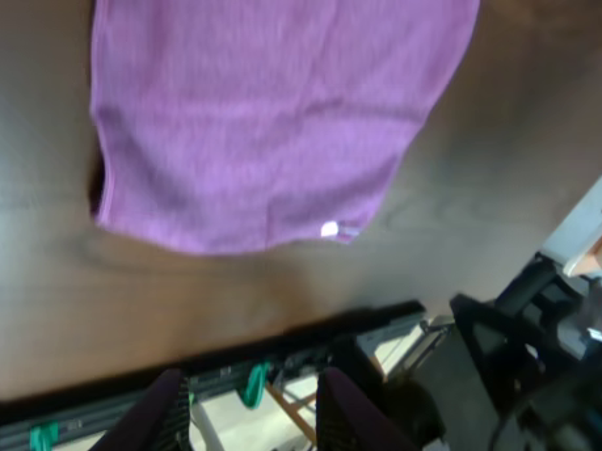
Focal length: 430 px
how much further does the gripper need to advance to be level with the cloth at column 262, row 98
228 millimeters in the pointing direction.
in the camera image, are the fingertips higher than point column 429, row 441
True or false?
True.
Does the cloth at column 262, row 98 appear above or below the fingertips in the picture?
In the picture, the cloth at column 262, row 98 is above the fingertips.
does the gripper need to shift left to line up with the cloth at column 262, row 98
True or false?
false
